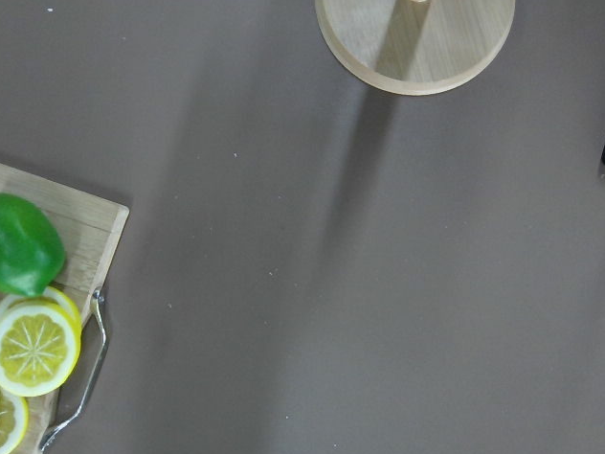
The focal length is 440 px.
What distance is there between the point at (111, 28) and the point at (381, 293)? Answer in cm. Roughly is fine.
about 28 centimeters
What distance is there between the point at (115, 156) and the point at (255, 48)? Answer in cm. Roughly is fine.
about 13 centimeters
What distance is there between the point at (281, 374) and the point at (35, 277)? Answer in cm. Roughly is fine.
about 17 centimeters
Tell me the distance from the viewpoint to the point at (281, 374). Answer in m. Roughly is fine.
about 0.31 meters
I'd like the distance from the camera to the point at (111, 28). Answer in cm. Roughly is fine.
about 33 centimeters
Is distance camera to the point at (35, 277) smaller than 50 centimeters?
yes
